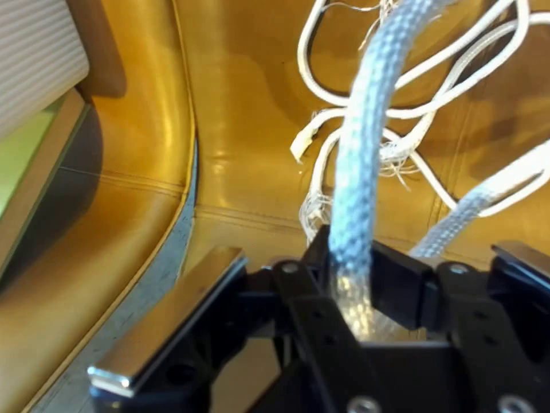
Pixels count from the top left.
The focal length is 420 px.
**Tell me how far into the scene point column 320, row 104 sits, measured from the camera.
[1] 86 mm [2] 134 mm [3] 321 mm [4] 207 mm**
3

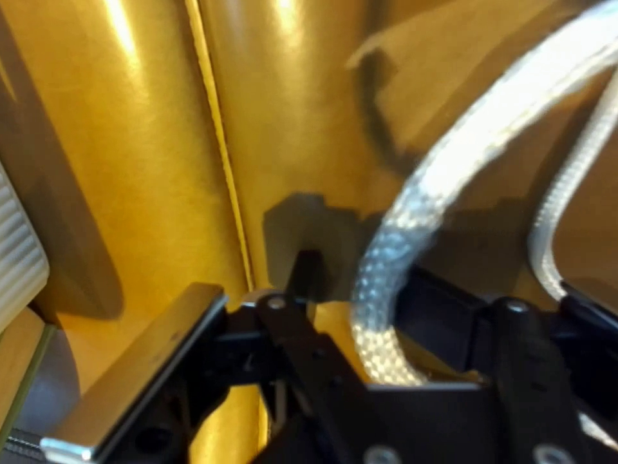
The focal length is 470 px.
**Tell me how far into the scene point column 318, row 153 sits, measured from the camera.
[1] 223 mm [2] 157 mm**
2

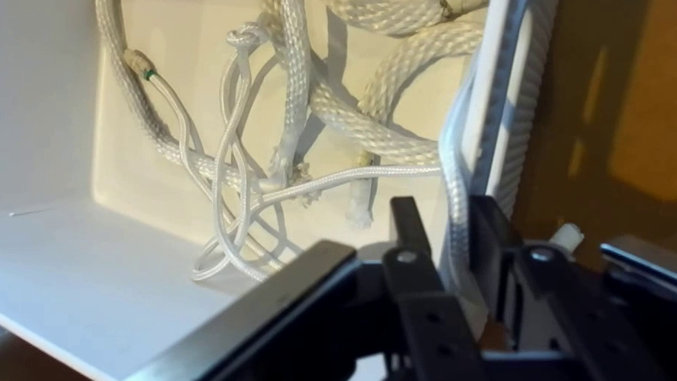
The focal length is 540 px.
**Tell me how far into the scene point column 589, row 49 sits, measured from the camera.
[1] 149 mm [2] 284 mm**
2

